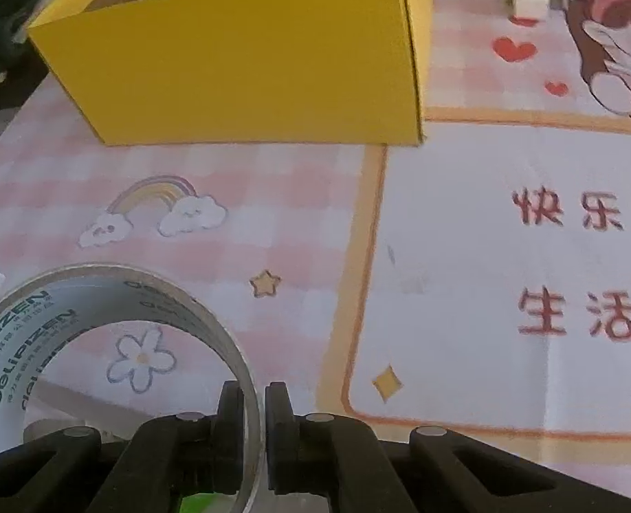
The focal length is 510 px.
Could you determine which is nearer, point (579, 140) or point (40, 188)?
point (579, 140)

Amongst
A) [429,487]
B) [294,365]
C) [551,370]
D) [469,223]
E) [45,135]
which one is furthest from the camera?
[45,135]

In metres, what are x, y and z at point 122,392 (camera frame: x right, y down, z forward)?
(-0.100, 0.072, 0.250)

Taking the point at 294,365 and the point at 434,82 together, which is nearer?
the point at 294,365

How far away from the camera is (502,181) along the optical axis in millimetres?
278

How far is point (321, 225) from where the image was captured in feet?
0.937

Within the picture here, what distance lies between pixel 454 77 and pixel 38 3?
1.628 feet

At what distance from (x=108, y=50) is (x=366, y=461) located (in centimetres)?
29.3

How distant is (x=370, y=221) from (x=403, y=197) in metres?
0.025

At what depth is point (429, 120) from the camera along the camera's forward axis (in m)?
0.316

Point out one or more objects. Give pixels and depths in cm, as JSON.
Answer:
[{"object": "tape roll", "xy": [102, 358], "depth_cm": 26.3}, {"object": "table", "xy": [577, 406], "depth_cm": 20.3}]

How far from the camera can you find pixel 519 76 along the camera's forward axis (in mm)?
326

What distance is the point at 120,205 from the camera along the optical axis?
1.078ft

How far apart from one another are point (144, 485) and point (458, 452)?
2.12 inches

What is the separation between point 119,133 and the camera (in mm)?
353

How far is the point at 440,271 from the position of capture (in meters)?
0.255

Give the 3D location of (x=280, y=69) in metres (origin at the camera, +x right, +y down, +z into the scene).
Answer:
(-0.018, -0.105, 0.275)

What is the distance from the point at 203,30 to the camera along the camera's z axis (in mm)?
259
